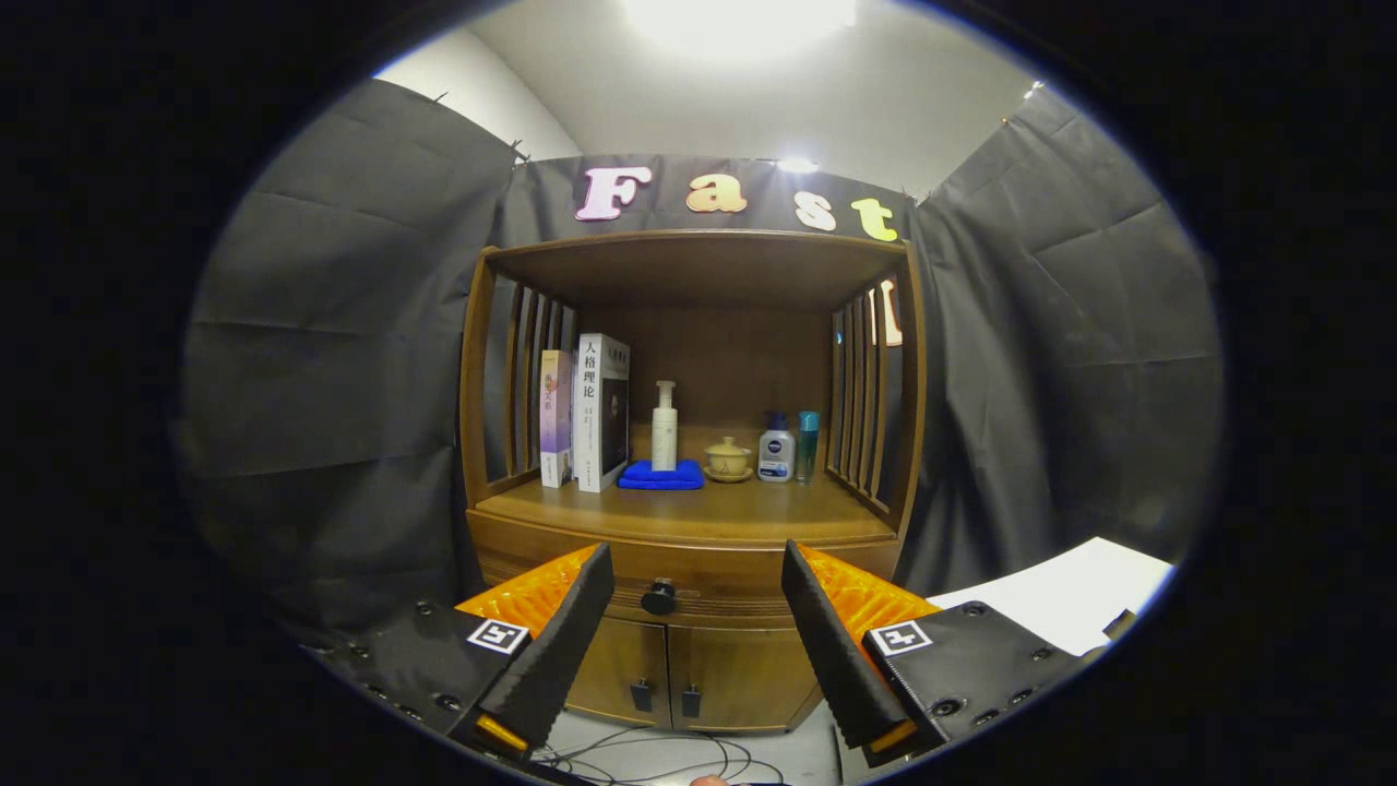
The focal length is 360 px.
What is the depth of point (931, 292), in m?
1.18
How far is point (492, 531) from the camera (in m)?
0.36
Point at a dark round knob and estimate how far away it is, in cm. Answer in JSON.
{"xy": [657, 602], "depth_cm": 32.7}
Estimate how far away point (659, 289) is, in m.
0.58
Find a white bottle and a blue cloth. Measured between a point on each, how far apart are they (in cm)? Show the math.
White bottle: pixel (661, 416), depth ≈ 60.5 cm
Blue cloth: pixel (637, 478), depth ≈ 54.5 cm
Gap across the image ≈ 11.5 cm
Depth gap = 60.5 - 54.5 = 6.0 cm
Straight-line distance = √(gap across the image² + depth gap²) = √(11.5² + 6.0²) = 13.0 cm
